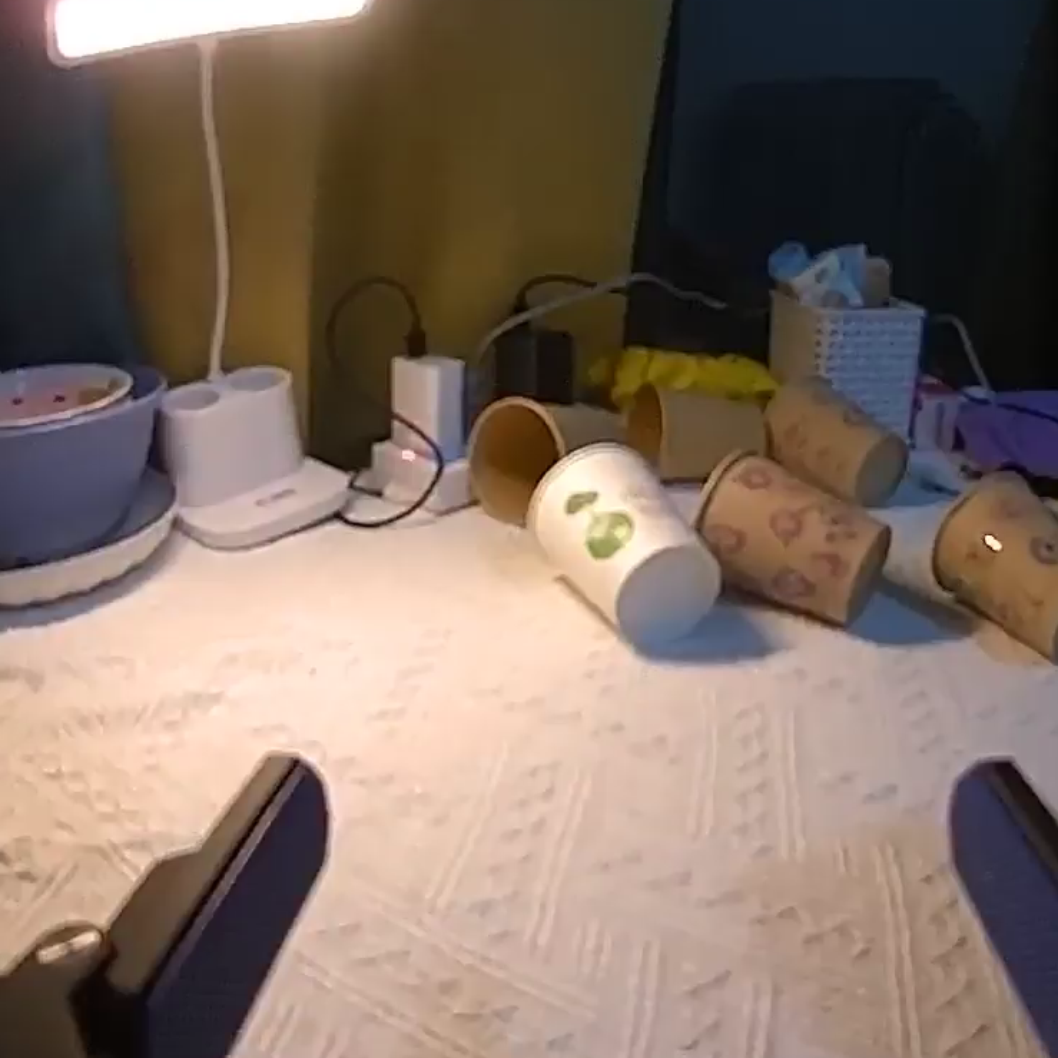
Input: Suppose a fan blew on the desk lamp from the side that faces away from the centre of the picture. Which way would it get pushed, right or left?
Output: Right.
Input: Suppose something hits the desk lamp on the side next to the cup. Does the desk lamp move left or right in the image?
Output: Left.
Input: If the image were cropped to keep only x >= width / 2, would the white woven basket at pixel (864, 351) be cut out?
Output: No.
